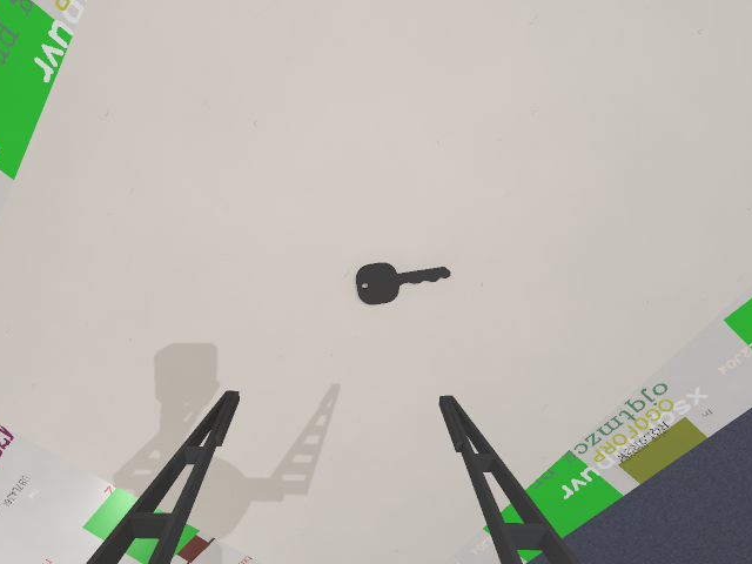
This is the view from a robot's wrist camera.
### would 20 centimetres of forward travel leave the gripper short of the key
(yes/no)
No

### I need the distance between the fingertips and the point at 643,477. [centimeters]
28.7 centimetres.

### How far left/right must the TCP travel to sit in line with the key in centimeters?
Around 3.1 centimetres right.

